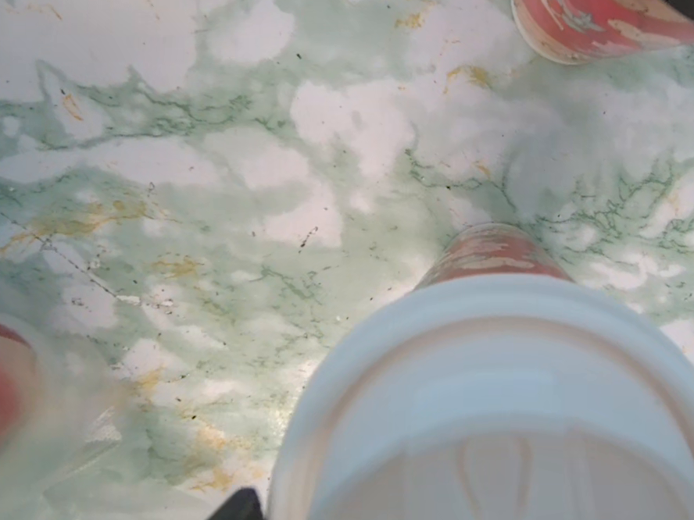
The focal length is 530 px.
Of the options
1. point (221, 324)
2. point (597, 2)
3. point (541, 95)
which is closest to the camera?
point (597, 2)

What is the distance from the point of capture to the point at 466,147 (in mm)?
243

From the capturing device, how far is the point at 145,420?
0.293 meters

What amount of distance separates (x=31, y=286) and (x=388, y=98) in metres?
0.186

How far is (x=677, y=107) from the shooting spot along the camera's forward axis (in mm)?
225

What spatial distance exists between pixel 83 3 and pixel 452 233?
0.190m

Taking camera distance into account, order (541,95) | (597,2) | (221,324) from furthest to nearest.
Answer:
(221,324)
(541,95)
(597,2)

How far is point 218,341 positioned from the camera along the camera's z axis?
280mm

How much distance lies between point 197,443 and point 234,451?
19 mm

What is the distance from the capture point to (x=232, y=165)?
0.261 metres

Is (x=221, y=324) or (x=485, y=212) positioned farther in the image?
(x=221, y=324)

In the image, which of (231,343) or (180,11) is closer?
(180,11)

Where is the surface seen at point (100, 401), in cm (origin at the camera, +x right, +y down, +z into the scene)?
(-11.3, 6.2, 29.3)

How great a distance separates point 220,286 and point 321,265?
0.162 feet

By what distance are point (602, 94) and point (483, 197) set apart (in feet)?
0.244

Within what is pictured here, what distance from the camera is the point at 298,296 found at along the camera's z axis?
27.0 centimetres

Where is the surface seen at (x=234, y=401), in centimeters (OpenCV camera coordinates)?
(-5.1, 6.4, 28.5)

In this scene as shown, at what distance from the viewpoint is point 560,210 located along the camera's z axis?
0.243 m

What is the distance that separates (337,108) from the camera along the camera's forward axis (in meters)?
0.249

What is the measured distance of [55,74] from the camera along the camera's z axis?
0.264m

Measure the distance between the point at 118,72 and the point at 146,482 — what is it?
0.186m

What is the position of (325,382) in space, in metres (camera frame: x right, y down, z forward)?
(-0.003, 0.020, 0.100)

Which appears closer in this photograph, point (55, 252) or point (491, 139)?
point (491, 139)
